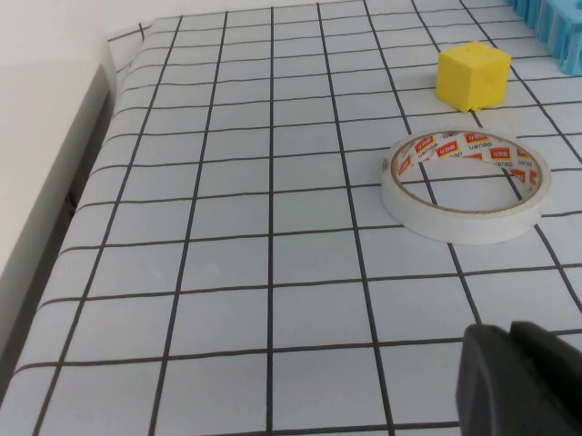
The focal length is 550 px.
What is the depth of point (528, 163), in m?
0.348
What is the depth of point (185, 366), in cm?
26.6
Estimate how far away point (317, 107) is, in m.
0.456
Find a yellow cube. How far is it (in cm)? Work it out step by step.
Position in the image: (472, 74)
Opposite edges: (470, 111), (476, 41)
Size in the image = sqrt((476 - 470)^2 + (111 - 41)^2) = 70 px
Actual size ≈ 5.7 cm
Distance = focal length * actual size / size in the image = 550 * 5.7 / 70 = 44.8 cm
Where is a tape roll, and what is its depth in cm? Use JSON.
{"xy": [466, 190], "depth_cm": 35.5}
